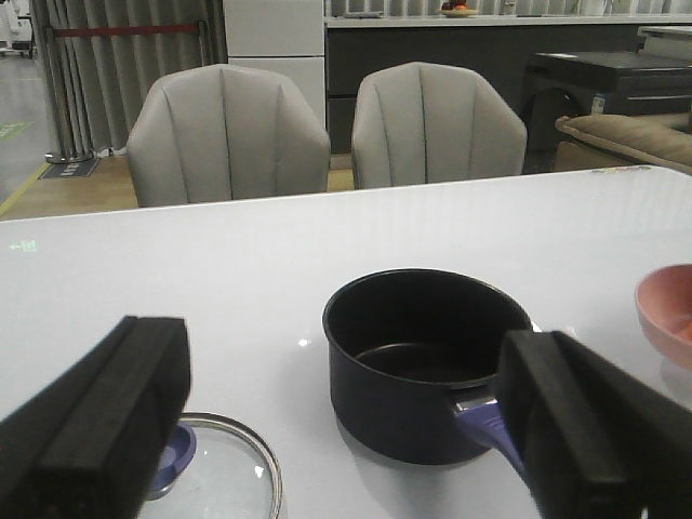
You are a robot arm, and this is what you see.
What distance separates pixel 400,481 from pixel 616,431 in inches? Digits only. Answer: 13.9
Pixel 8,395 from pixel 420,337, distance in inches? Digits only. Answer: 15.2
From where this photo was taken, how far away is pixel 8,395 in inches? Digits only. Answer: 19.0
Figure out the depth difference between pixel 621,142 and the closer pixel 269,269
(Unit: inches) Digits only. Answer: 38.4
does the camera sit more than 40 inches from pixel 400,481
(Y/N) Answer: N
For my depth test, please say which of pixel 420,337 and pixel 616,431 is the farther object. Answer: pixel 420,337
